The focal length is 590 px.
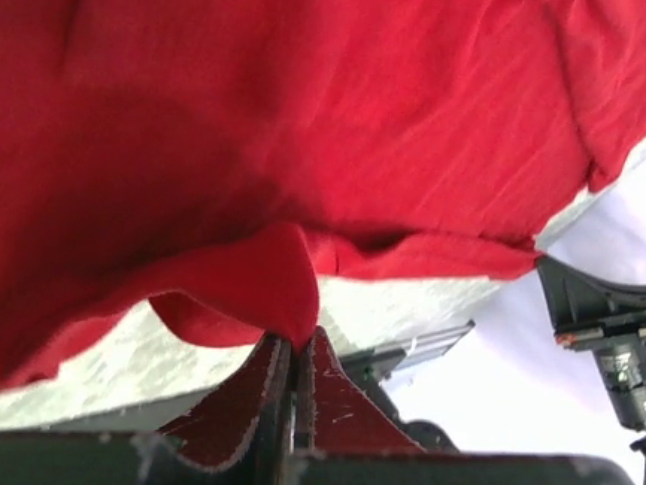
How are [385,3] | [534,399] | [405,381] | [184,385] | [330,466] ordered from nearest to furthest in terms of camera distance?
1. [330,466]
2. [385,3]
3. [184,385]
4. [534,399]
5. [405,381]

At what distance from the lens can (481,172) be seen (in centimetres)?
40.7

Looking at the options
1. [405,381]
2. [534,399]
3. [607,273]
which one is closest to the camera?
[607,273]

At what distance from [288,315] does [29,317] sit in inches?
4.67

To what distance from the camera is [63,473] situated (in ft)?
0.105

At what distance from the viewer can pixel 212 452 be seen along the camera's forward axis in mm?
70

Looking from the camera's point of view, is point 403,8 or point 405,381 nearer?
point 403,8

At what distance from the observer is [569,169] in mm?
522

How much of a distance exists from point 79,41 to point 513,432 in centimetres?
80.3

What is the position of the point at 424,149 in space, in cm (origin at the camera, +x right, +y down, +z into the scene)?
(5.7, -5.2, 33.0)

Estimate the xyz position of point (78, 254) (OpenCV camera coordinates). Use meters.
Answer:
(-0.089, 0.004, 0.212)

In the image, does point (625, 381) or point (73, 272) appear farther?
point (625, 381)

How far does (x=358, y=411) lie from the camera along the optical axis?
88mm

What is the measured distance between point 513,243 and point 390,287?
0.581 ft

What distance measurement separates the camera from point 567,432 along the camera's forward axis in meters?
0.767

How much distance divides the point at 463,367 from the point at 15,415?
676mm

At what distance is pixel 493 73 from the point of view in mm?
311

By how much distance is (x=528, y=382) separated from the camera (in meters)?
0.801

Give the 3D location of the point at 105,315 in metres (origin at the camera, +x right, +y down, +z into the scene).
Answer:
(-0.079, 0.027, 0.212)

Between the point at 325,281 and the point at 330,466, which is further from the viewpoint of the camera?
the point at 325,281

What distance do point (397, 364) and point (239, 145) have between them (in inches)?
20.58

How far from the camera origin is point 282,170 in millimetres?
260

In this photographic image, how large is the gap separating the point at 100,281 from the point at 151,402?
0.676 ft
